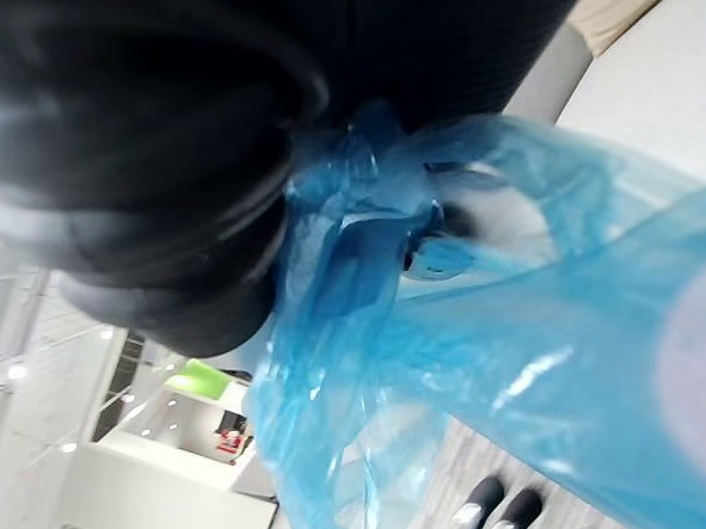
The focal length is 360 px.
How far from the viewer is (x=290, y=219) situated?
90 millimetres

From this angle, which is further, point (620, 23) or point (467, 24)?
point (620, 23)

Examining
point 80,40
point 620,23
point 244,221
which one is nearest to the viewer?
point 80,40

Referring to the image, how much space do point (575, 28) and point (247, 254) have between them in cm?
101.4

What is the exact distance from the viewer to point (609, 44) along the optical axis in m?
0.757

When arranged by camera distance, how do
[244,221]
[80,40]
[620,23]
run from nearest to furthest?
[80,40] < [244,221] < [620,23]

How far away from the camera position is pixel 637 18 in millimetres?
691

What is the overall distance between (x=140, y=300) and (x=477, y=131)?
0.083 metres

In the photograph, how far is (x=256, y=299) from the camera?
7.8 centimetres

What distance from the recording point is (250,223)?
0.201 ft

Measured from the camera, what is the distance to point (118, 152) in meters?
0.041

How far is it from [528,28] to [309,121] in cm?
4.2

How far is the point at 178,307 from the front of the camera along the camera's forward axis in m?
0.065

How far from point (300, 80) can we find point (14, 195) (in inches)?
1.62

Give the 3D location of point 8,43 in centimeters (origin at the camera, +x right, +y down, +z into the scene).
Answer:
(-3.4, -2.2, 3.3)

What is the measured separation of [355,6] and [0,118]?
1.77 inches

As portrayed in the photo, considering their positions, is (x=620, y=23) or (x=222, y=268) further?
(x=620, y=23)

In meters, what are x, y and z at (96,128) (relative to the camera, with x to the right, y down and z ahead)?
(-0.029, -0.015, 0.039)

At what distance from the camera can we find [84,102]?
3.7 cm

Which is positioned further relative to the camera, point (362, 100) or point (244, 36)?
point (362, 100)

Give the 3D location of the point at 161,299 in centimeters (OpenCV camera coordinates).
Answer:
(-3.4, 0.6, 6.2)

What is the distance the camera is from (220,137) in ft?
0.149
